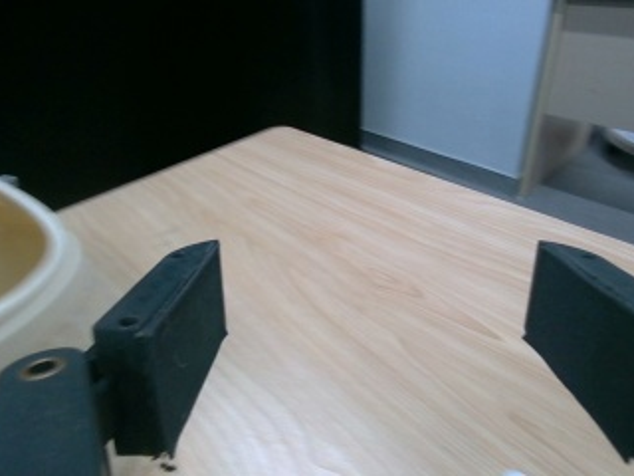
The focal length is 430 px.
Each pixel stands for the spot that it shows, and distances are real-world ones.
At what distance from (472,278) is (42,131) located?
4.517 ft

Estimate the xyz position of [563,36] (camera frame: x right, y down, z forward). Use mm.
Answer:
(749, -611, 1261)

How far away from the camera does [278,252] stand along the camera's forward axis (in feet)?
1.43

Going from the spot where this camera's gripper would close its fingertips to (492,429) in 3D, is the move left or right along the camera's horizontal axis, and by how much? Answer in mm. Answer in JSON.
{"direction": "right", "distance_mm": 96}

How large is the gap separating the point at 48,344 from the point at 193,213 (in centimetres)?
33.1

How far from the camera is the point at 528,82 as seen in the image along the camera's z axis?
1400 mm

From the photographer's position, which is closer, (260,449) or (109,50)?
(260,449)

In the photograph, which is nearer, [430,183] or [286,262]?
[286,262]

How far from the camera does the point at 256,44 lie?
65.17 inches

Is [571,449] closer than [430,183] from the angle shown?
Yes

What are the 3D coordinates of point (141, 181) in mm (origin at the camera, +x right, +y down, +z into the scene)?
(-239, -78, 601)

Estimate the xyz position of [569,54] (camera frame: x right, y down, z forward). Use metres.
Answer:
(0.773, -0.561, 1.271)

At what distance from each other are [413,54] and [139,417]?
1.82 meters

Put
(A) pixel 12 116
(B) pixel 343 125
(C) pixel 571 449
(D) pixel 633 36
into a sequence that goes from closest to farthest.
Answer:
(C) pixel 571 449
(D) pixel 633 36
(A) pixel 12 116
(B) pixel 343 125

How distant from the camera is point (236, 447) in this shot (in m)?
0.27

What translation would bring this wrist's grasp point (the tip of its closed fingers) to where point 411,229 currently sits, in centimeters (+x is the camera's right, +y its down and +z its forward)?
(8.5, -1.6, 33.7)

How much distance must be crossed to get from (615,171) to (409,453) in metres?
1.90

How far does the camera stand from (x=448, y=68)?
62.50 inches

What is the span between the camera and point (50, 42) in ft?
4.04

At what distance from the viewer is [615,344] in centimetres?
7.1

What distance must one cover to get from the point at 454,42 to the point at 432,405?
1.54m

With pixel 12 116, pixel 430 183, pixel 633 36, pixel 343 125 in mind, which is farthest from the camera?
pixel 343 125

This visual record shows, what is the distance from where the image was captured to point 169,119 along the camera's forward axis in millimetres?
1552

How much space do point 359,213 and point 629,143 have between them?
174.5 centimetres

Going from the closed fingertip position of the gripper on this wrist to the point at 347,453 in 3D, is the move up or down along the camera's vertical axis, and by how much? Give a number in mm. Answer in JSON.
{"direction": "down", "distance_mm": 125}

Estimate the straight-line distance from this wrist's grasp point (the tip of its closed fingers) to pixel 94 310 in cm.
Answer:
17.9

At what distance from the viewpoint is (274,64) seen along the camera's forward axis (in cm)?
172.8
